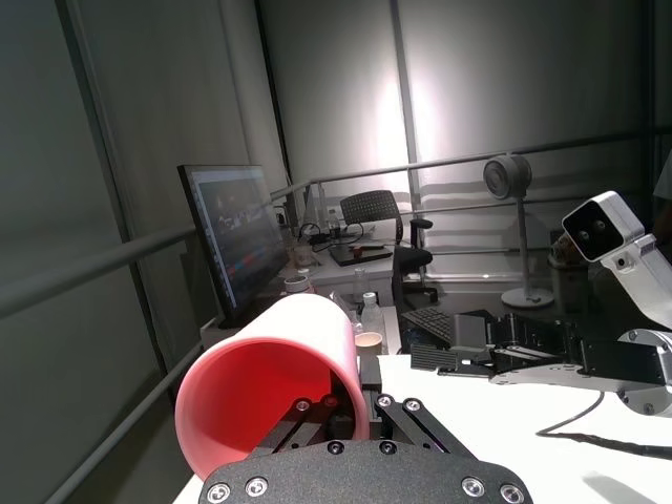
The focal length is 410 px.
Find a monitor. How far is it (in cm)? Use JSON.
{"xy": [233, 237], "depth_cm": 105.8}
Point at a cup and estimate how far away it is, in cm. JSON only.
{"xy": [261, 387], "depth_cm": 19.8}
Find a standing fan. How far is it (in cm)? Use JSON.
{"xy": [509, 177], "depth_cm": 233.0}
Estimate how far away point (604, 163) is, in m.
2.582
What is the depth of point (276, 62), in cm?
291.9
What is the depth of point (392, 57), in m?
2.716
